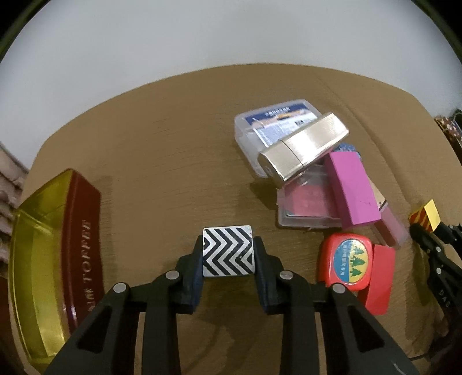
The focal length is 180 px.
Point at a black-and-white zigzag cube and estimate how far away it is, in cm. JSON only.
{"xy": [228, 250], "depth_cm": 10.0}
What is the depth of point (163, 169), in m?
0.172
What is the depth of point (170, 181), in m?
0.165
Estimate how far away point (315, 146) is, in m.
0.127
